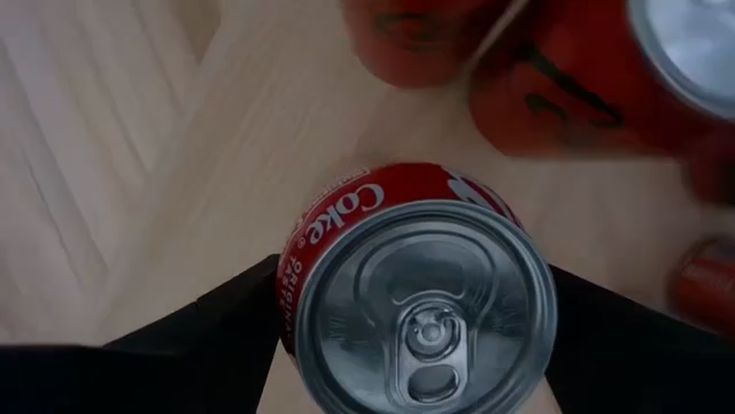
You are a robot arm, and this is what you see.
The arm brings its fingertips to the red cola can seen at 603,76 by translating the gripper 4 cm to the right, 6 cm up and 1 cm back.
